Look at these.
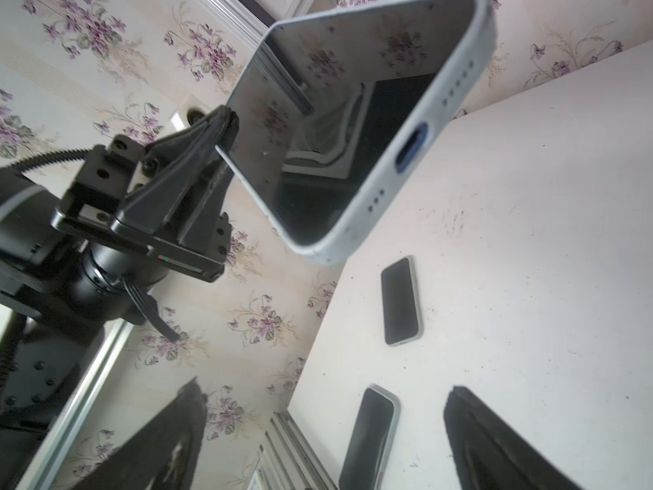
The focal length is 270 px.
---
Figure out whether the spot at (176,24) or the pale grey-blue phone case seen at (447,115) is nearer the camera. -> pale grey-blue phone case seen at (447,115)
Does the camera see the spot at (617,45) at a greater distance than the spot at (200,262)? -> yes
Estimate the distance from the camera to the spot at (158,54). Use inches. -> 21.9
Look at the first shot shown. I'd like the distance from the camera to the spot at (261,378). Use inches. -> 26.7
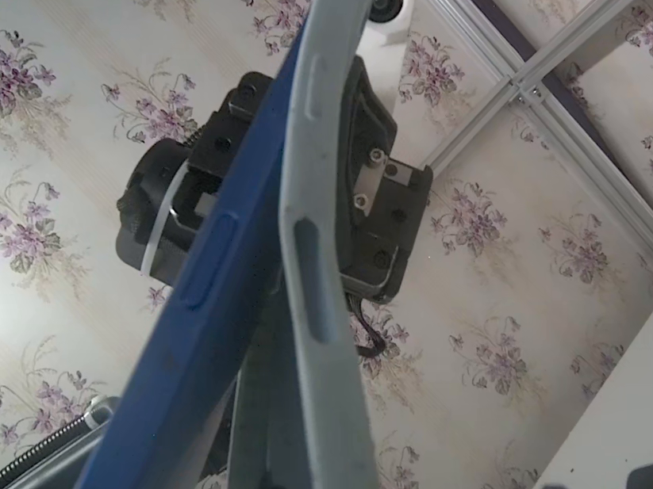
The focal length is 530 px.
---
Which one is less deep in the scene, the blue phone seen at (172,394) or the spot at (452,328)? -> blue phone seen at (172,394)
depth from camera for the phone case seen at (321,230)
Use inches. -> 3.9
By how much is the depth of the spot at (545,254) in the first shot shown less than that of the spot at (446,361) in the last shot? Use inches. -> 16.9
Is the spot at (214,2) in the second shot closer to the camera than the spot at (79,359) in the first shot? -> no
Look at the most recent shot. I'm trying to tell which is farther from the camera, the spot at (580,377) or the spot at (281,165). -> spot at (580,377)
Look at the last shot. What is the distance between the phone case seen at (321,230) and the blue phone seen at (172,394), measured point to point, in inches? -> 1.4
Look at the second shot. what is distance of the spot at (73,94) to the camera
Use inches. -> 29.7
